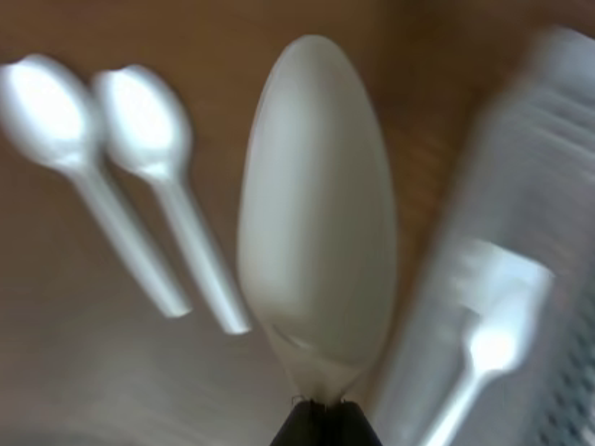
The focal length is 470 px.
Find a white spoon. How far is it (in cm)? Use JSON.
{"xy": [46, 113], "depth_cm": 27.0}
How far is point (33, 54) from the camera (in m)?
0.272
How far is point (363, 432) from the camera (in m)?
0.077
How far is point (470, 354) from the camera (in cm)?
30.9
